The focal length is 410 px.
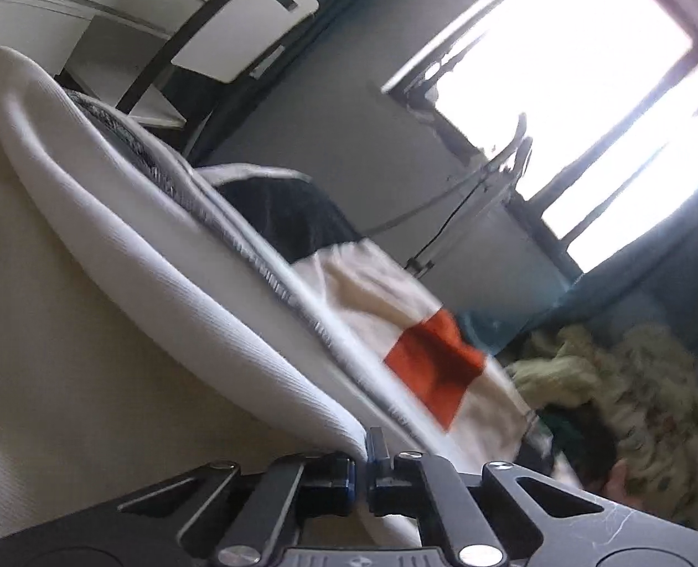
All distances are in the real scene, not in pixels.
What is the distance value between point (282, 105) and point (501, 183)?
90.7cm

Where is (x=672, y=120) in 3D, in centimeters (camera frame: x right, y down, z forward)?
(142.7, -79.9, 133.1)

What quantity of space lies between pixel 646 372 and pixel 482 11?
1.588 metres

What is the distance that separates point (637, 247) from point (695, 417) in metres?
0.672

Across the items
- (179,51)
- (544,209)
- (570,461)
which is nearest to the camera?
(179,51)

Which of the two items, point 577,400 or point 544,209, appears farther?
point 544,209

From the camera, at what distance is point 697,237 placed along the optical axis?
1223 millimetres

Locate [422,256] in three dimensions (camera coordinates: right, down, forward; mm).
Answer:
(261, -100, 1477)

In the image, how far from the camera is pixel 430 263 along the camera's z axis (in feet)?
4.874

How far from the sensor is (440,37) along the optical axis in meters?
1.449

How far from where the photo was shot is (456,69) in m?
1.536

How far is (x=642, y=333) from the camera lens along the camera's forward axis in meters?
1.342

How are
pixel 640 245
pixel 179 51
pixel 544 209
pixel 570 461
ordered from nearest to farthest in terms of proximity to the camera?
pixel 179 51 → pixel 570 461 → pixel 640 245 → pixel 544 209

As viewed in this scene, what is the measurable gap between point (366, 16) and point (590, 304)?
56.43 inches

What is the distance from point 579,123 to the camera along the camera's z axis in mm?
1478

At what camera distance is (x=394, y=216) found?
156.6 centimetres

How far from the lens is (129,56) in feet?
3.784

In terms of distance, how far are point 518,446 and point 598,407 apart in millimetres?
1023

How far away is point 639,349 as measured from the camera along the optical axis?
131.0cm

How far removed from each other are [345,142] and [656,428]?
1.598 m

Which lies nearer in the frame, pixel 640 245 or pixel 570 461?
pixel 570 461

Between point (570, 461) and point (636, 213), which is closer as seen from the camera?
point (570, 461)

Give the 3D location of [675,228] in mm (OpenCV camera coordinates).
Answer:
(1257, -262, 1234)
